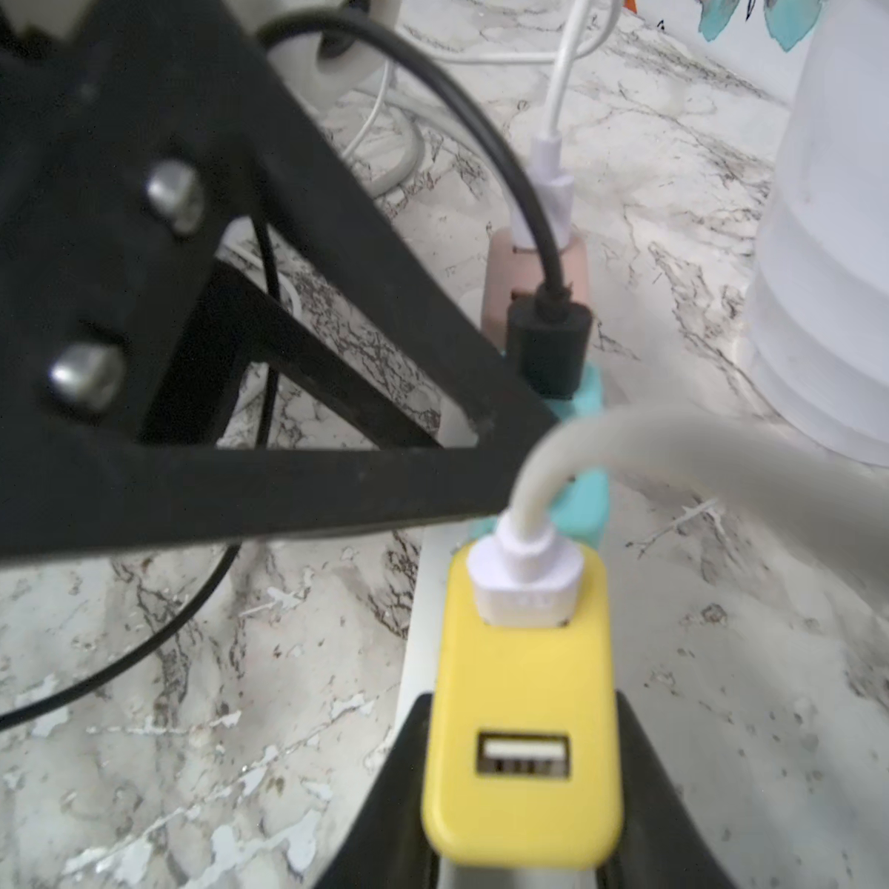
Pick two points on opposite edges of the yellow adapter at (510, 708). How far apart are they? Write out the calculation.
Physical size ≈ 2.5 cm
Edge pixels: (432, 708), (616, 708)
Size in the image = 616 − 432 = 184 px
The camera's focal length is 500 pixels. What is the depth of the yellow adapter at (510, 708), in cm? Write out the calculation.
Distance from the camera = focal length × physical size / size in the image = 500 × 2.5 / 184 = 6.8 cm
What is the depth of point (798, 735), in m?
0.133
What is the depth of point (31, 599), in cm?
15.0
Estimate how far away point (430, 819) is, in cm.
6.2
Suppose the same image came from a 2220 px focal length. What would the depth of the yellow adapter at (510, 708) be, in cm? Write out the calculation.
Distance from the camera = focal length × physical size / size in the image = 2220 × 2.5 / 184 = 30.2 cm
